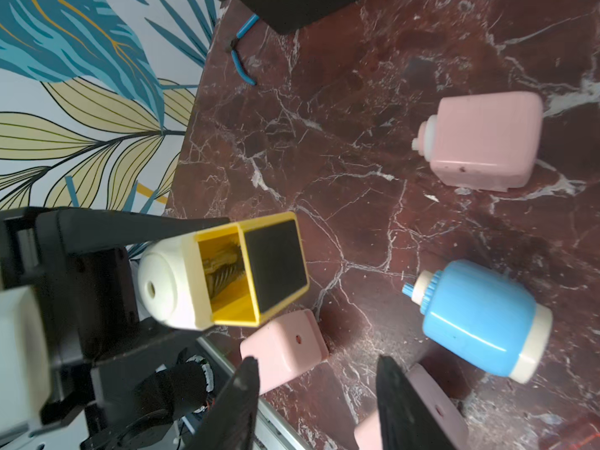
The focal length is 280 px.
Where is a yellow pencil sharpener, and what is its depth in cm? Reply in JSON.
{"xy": [223, 275], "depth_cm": 17.5}
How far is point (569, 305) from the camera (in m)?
0.219
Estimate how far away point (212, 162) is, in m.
0.487
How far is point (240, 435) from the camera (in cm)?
7.5
